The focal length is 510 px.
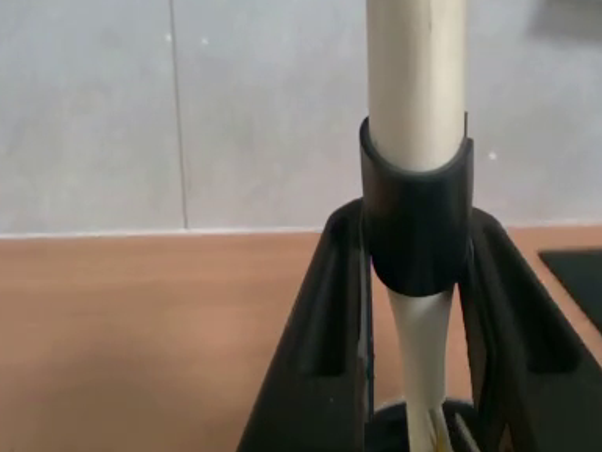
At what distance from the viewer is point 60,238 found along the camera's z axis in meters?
0.667

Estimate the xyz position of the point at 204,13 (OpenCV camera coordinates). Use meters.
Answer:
(-0.104, -0.235, 0.591)

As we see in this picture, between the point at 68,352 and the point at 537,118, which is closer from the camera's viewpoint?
the point at 68,352

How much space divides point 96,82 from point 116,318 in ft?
0.881

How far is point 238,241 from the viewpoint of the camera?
70.2 centimetres

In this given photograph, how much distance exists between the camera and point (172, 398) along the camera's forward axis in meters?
0.494

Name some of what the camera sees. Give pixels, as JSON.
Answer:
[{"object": "cream handle", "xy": [415, 52]}]

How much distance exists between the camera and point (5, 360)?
1.689 feet

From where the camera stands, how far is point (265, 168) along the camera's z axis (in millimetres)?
722

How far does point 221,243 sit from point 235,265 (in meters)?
0.047

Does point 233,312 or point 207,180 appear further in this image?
point 207,180

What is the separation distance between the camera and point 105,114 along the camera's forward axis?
648 mm

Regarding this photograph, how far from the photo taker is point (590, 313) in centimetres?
61.2

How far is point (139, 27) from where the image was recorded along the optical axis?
0.592m

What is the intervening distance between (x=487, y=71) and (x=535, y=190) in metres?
0.231

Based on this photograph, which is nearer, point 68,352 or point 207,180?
point 68,352

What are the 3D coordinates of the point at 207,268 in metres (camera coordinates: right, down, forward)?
(-0.113, 0.052, 0.652)

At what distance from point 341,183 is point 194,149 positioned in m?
0.209
